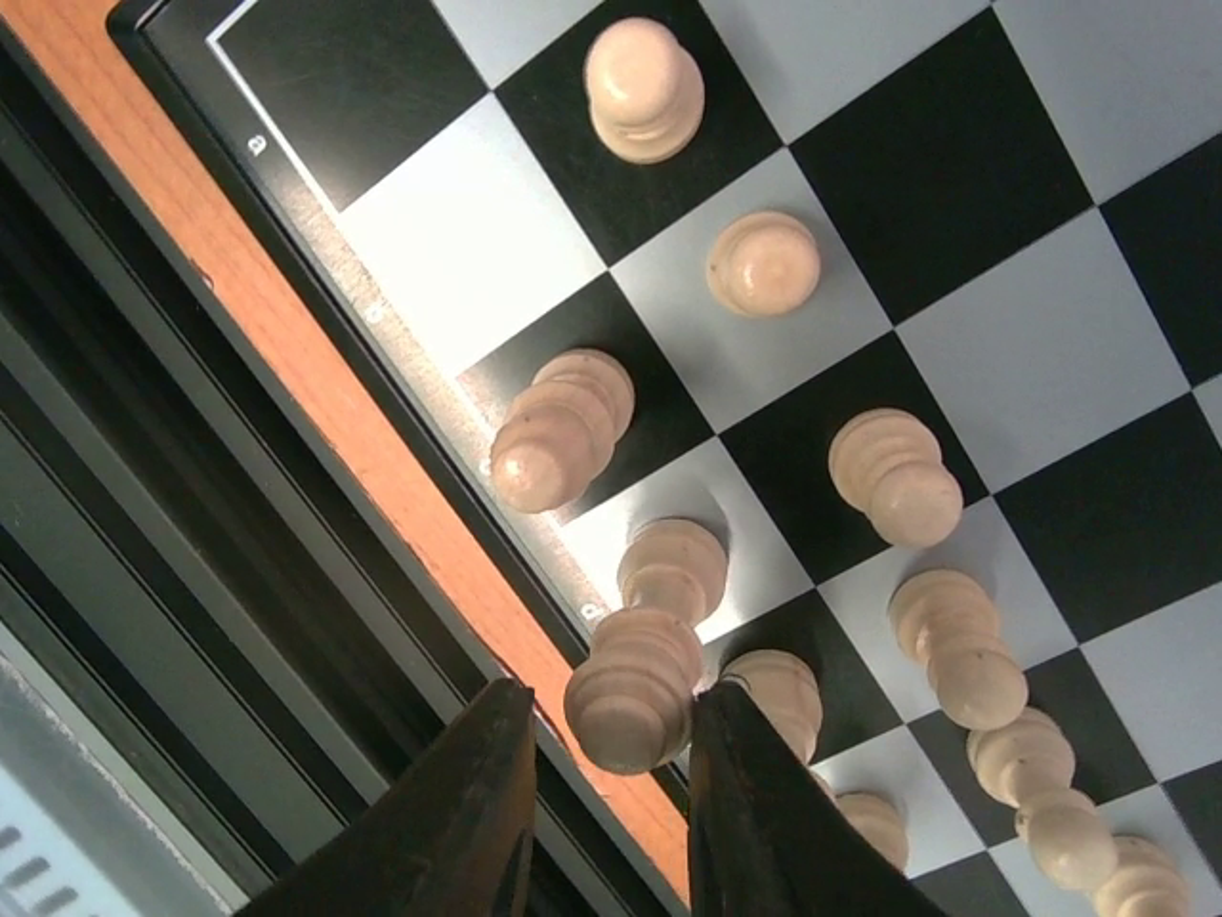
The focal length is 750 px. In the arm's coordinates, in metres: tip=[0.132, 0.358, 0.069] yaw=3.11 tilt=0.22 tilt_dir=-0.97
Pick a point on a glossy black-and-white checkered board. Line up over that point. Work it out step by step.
Glossy black-and-white checkered board: pixel (999, 167)
Going straight down, the gripper lands at: (620, 722)
Error right in the image: about 0.049 m
Error up in the image: about 0.070 m
Image right, in the arm's axes = (cos(yaw), sin(yaw)) = (cos(3.11), sin(3.11)) = (-1.000, 0.032)
Image up, in the arm's axes = (-sin(yaw), cos(yaw)) = (-0.032, -1.000)
Move = error right * image right + error up * image up = 0.049 * (-1.000, 0.032) + 0.070 * (-0.032, -1.000) = (-0.051, -0.068) m
Target = tip + move = (0.132, 0.358) + (-0.051, -0.068) = (0.081, 0.290) m
Distance to move = sqrt((-0.051)^2 + (-0.068)^2) = 0.085 m
Lined up before the move (within 0.02 m)? 0.085 >= 0.02, so no
